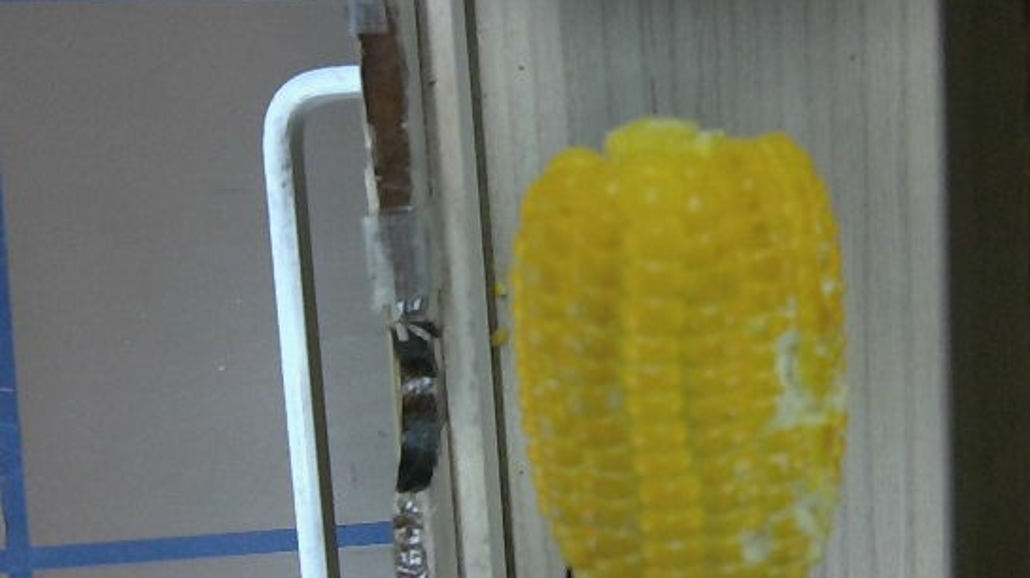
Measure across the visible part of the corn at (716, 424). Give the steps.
Physical span ≈ 4.5 cm
Opposite edges: (525, 431), (844, 421)
Span in pixels = √((844 − 525)² + (431 − 421)²) = 319 px
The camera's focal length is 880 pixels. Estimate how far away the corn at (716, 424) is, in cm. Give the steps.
Depth = focal length × physical span ÷ span in pixels = 880 × 4.5 ÷ 319 = 12.4 cm
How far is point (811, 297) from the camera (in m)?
0.12
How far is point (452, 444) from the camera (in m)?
0.22
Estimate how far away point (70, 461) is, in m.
0.37
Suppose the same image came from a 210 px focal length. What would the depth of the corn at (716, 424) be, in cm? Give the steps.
Depth = focal length × physical span ÷ span in pixels = 210 × 4.5 ÷ 319 = 3.0 cm
